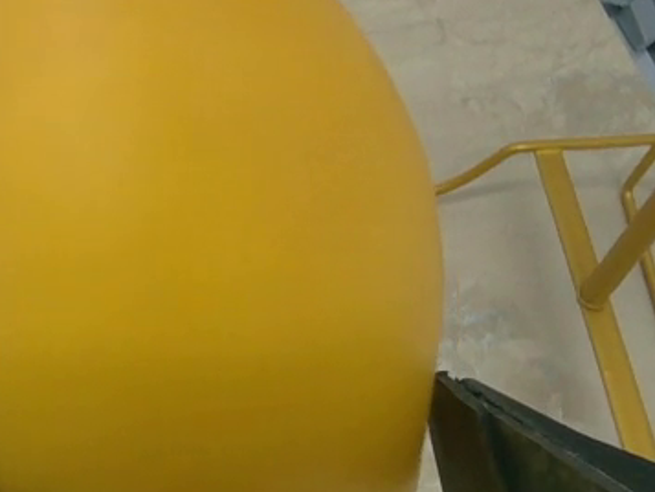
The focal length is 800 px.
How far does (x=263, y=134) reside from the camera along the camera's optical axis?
3.40 inches

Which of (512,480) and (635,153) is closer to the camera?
(512,480)

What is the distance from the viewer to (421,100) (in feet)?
1.397

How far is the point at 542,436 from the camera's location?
0.359 ft

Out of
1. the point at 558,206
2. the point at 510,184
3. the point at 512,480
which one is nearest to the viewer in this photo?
the point at 512,480

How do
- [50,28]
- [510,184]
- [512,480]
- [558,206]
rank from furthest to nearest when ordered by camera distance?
[510,184], [558,206], [512,480], [50,28]

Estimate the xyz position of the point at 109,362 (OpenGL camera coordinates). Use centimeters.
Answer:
(-2.5, -1.3, -8.7)

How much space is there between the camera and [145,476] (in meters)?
0.095

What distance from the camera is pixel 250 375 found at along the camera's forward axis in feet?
0.300

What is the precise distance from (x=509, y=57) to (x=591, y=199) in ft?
0.304

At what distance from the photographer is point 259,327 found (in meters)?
0.090

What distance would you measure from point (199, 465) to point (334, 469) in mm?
19

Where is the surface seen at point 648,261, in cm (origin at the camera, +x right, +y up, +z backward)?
(14.6, -0.7, -38.8)

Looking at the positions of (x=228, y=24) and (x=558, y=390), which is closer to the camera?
(x=228, y=24)

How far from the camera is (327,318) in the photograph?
95 millimetres

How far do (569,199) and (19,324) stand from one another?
0.295 meters

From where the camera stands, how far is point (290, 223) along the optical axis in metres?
0.089

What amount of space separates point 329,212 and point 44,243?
0.032m

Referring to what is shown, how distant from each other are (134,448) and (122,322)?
0.017 meters

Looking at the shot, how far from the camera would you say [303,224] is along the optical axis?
91 millimetres

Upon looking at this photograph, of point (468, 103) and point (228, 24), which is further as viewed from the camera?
point (468, 103)

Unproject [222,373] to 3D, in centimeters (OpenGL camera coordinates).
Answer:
(-1.2, -1.5, -9.0)

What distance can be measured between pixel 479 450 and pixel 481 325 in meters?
0.247
